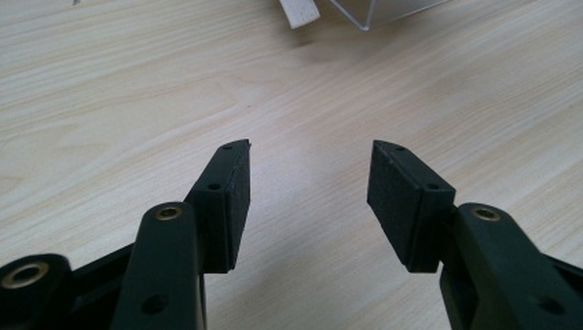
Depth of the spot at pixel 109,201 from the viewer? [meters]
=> That's 0.143 m.
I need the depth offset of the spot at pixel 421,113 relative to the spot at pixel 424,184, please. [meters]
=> Around 0.097 m deeper.
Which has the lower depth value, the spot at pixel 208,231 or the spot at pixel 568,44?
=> Going with the spot at pixel 208,231.
